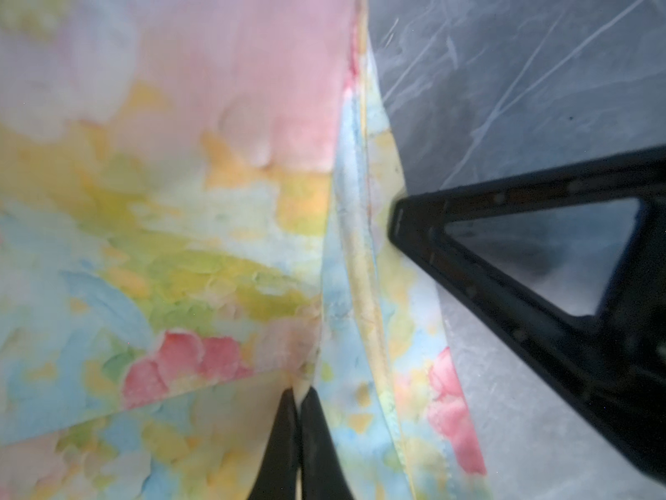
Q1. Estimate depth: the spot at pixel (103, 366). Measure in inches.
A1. 3.7 inches

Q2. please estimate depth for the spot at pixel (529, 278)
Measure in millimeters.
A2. 128 millimeters

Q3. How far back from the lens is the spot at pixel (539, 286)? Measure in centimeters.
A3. 12.9 centimeters

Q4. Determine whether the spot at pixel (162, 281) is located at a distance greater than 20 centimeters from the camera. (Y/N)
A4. N

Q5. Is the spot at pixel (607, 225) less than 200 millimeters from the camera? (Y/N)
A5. Y

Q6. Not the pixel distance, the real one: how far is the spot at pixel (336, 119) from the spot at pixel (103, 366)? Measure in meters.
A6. 0.122 meters

